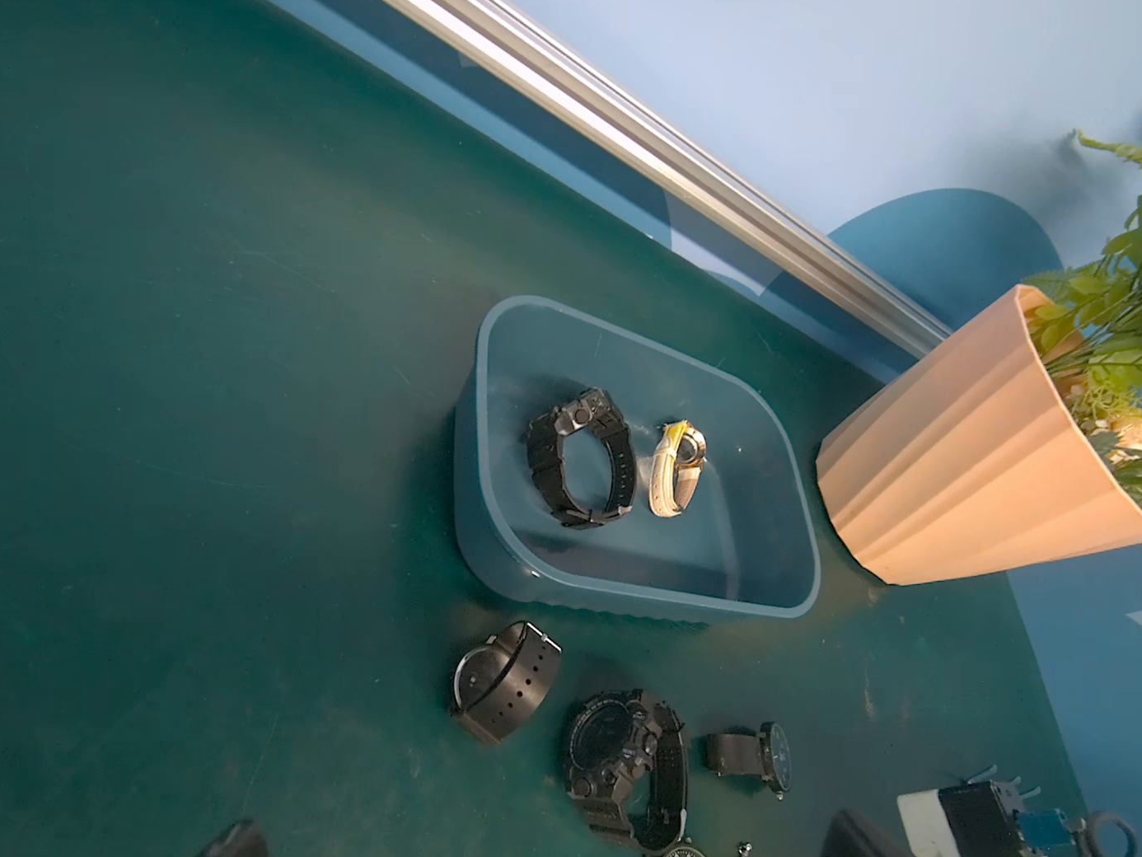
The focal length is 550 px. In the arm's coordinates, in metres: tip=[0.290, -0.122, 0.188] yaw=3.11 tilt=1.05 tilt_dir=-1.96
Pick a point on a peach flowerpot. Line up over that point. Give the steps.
Peach flowerpot: at (964, 479)
Spot straight below the gripper: (330, 802)
Offset right in the image ≈ 0.383 m
Offset up in the image ≈ 0.193 m
Image right, in the arm's axes = (cos(yaw), sin(yaw)) = (cos(3.11), sin(3.11)) = (-1.000, 0.032)
Image up, in the arm's axes = (-sin(yaw), cos(yaw)) = (-0.032, -1.000)
Move = offset right × image right + offset up × image up = 0.383 × (-1.000, 0.032) + 0.193 × (-0.032, -1.000) = (-0.389, -0.181) m
Goal = tip + move = (0.290, -0.122) + (-0.389, -0.181) = (-0.099, -0.303) m
Distance to move = √((-0.389)² + (-0.181)²) = 0.429 m
Lined up before the move (within 0.02 m)? 0.429 ≥ 0.02, so no
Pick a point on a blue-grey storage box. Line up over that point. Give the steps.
Blue-grey storage box: at (728, 561)
Spot straight below the gripper: (330, 802)
Offset right in the image ≈ 0.247 m
Offset up in the image ≈ 0.142 m
Image right, in the arm's axes = (cos(yaw), sin(yaw)) = (cos(3.11), sin(3.11)) = (-1.000, 0.032)
Image up, in the arm's axes = (-sin(yaw), cos(yaw)) = (-0.032, -1.000)
Move = offset right × image right + offset up × image up = 0.247 × (-1.000, 0.032) + 0.142 × (-0.032, -1.000) = (-0.252, -0.134) m
Goal = tip + move = (0.290, -0.122) + (-0.252, -0.134) = (0.038, -0.256) m
Distance to move = √((-0.252)² + (-0.134)²) = 0.285 m
Lined up before the move (within 0.02 m)? 0.285 ≥ 0.02, so no
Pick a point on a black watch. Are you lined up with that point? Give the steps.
Black watch: at (503, 678)
Spot straight below the gripper: (330, 802)
Offset right in the image ≈ 0.054 m
Offset up in the image ≈ 0.044 m
Image right, in the arm's axes = (cos(yaw), sin(yaw)) = (cos(3.11), sin(3.11)) = (-1.000, 0.032)
Image up, in the arm's axes = (-sin(yaw), cos(yaw)) = (-0.032, -1.000)
Move = offset right × image right + offset up × image up = 0.054 × (-1.000, 0.032) + 0.044 × (-0.032, -1.000) = (-0.055, -0.042) m
Goal = tip + move = (0.290, -0.122) + (-0.055, -0.042) = (0.235, -0.164) m
Distance to move = √((-0.055)² + (-0.042)²) = 0.069 m
Lined up (within 0.02 m)? 0.069 ≥ 0.02, so no
